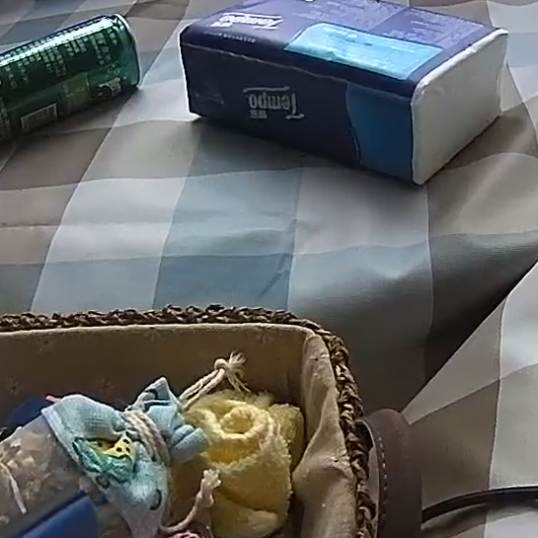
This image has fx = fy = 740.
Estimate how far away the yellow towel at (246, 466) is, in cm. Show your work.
True size ≈ 3.4 cm
Opposite edges: (194, 457), (290, 475)
Size in pixels = √((290 − 194)² + (475 − 457)²) = 98 px
Depth = focal length × true size ÷ size in pixels = 740 × 3.4 ÷ 98 = 25.7 cm
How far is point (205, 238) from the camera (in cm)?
34.4
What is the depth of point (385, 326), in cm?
31.6
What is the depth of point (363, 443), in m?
0.249
